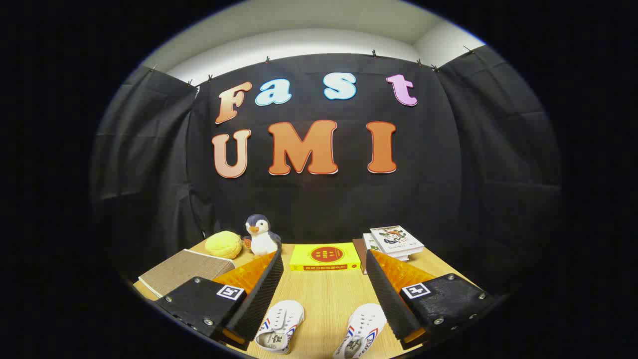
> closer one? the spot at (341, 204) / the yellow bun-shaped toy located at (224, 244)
The yellow bun-shaped toy located at (224, 244).
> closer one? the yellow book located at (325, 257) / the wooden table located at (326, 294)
The wooden table.
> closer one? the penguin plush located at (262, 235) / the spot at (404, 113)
The penguin plush located at (262, 235).
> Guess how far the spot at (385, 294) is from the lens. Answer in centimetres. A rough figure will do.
8cm.
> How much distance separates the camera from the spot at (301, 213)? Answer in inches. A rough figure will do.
33in.
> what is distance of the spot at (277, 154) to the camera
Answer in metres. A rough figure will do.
0.81m.
